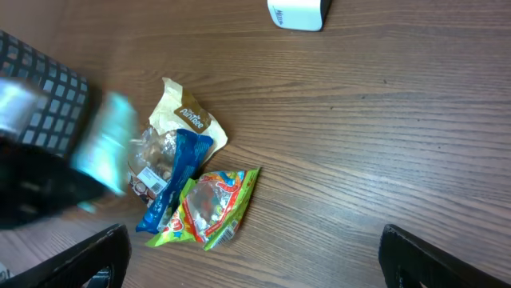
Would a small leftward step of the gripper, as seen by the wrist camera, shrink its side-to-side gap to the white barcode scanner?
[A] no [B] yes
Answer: A
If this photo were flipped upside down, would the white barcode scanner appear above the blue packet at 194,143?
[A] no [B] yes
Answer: A
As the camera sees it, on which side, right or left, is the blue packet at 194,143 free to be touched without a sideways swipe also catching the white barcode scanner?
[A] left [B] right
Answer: A
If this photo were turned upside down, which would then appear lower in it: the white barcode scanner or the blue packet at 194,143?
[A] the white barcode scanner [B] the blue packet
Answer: A
